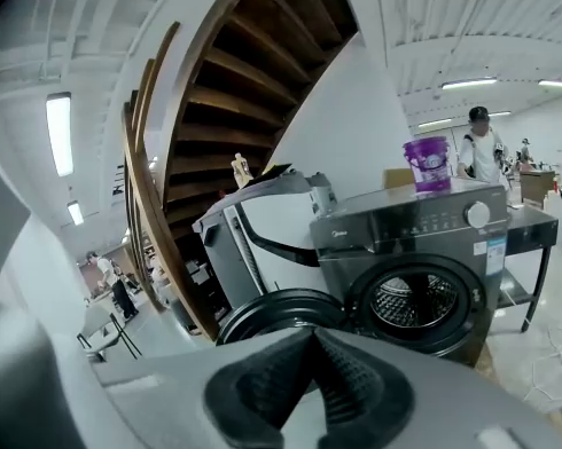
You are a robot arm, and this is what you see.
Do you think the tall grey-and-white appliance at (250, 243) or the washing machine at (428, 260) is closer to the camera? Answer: the washing machine
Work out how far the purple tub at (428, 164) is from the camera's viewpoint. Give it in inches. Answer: 17.4 in
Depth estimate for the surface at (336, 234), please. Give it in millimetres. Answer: 502 mm
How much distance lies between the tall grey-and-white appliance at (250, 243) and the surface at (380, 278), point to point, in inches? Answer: 23.5 in
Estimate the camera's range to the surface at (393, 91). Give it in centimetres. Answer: 130.6 cm
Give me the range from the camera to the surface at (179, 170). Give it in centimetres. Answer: 132.2 cm
